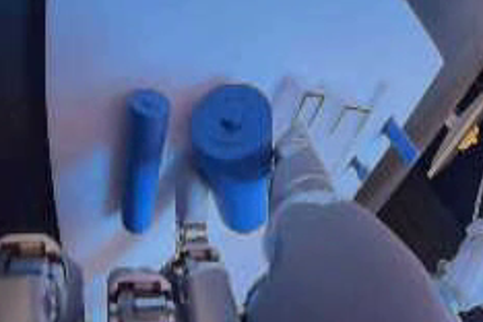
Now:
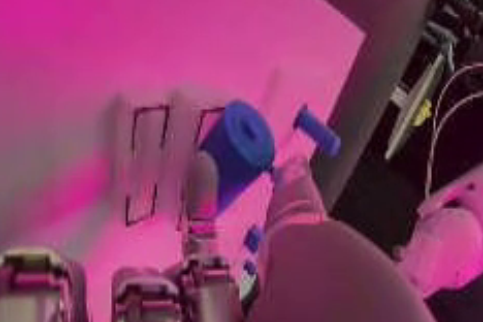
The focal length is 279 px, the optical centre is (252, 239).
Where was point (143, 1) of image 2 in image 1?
[324, 4]
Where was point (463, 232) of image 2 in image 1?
out of view
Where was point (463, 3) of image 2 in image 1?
out of view
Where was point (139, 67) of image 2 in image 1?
[306, 55]
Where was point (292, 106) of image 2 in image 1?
[383, 113]
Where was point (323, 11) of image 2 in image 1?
[422, 38]
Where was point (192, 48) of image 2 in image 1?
[341, 51]
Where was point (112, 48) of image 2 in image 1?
[296, 34]
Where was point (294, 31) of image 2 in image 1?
[401, 52]
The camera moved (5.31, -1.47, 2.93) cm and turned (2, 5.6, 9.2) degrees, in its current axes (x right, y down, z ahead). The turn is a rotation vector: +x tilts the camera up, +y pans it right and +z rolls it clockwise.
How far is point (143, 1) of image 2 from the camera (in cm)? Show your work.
Match in image 1: (324, 4)
Lens distortion: too large to triangulate
Estimated depth: about 9.2 cm
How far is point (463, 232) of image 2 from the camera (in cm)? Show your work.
Match in image 1: out of view, so can't triangulate
Estimated depth: about 29.4 cm
